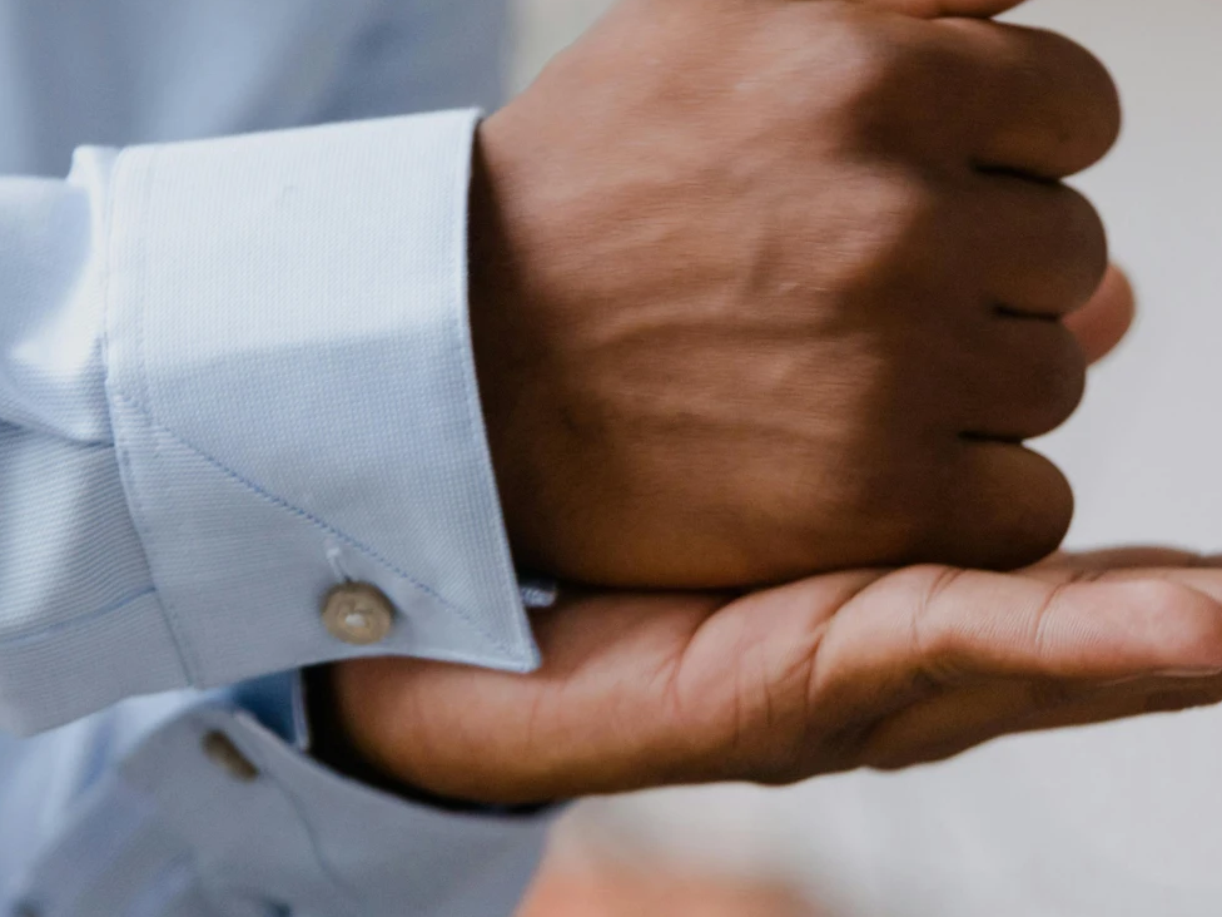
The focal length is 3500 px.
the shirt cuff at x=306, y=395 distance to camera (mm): 549
